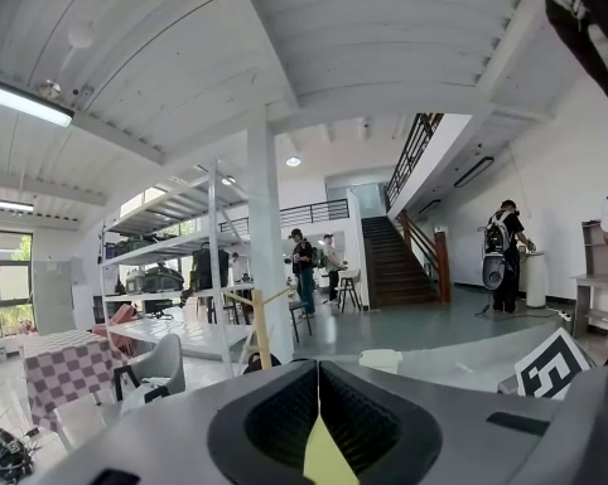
In camera coordinates, the surface at (157, 200) has a depth of 1.53m.
Checking the surface at (404, 122) against the surface at (186, 359), the farther from the camera turns out to be the surface at (404, 122).
From where the picture was taken, the surface at (477, 250) is about 3.49m away.
